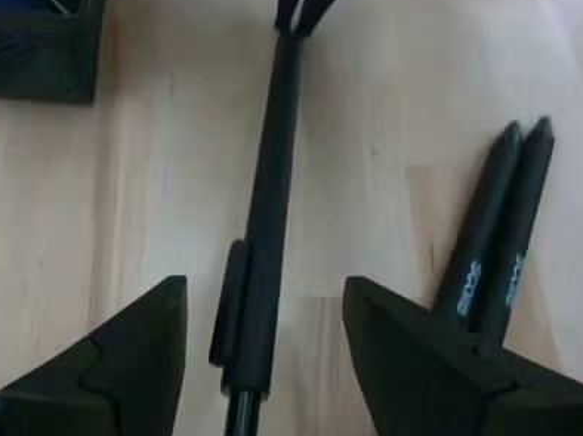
Q1. How far is the plain black pen at (x=518, y=218) from the fingertips, broken down into sideways, up-down and forward-back? Report lengths in cm.
A1. Estimate: 8.7cm right, 0.1cm up and 5.1cm forward.

